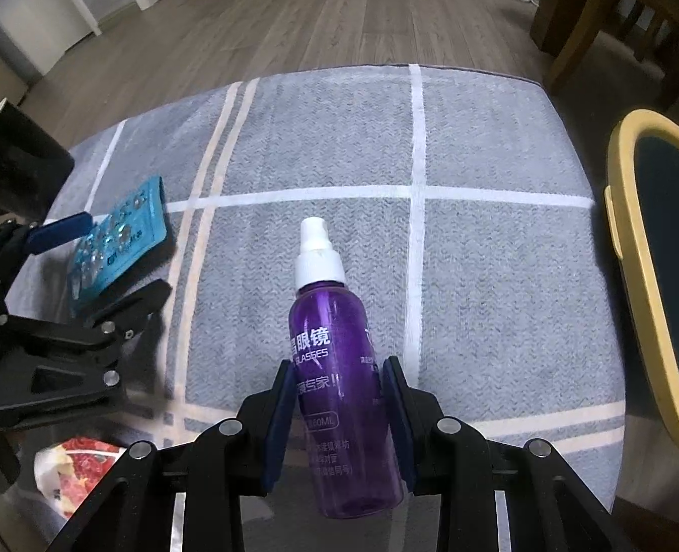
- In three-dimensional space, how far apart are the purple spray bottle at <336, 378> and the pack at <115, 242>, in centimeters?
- 16.2 cm
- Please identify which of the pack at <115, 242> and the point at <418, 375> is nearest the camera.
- the point at <418, 375>
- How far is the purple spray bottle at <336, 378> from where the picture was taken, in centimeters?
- 10.0 cm
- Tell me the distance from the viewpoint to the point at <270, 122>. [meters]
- 0.179 m
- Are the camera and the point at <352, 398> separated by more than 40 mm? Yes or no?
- yes
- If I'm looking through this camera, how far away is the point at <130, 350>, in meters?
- 0.150 m
